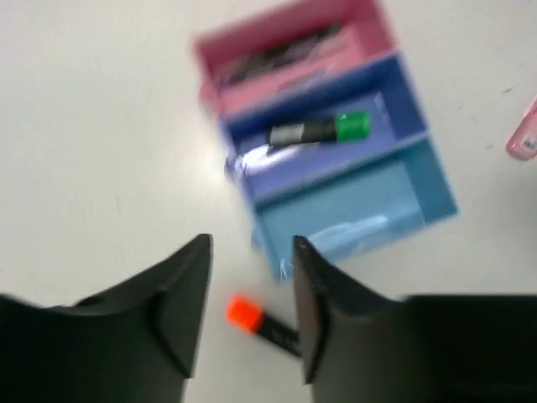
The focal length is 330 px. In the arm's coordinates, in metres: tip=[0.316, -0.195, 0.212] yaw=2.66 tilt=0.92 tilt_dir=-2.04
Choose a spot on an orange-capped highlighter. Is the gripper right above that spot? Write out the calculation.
Orange-capped highlighter: at (245, 314)
Going straight down, the gripper lands at: (258, 229)
Gap right in the picture ≈ -0.015 m
Gap up in the picture ≈ -0.088 m
Picture right, in the arm's axes = (cos(yaw), sin(yaw)) = (cos(2.66), sin(2.66)) = (-0.886, 0.463)
Picture up, in the arm's axes = (-sin(yaw), cos(yaw)) = (-0.463, -0.886)
Move = gap right × picture right + gap up × picture up = -0.015 × (-0.886, 0.463) + (-0.088) × (-0.463, -0.886) = (0.054, 0.071) m
Goal = tip + move = (0.316, -0.195) + (0.054, 0.071) = (0.370, -0.124) m
Distance to move = √(0.054² + 0.071²) = 0.089 m
Lined up (within 0.02 m)? 0.089 ≥ 0.02, so no
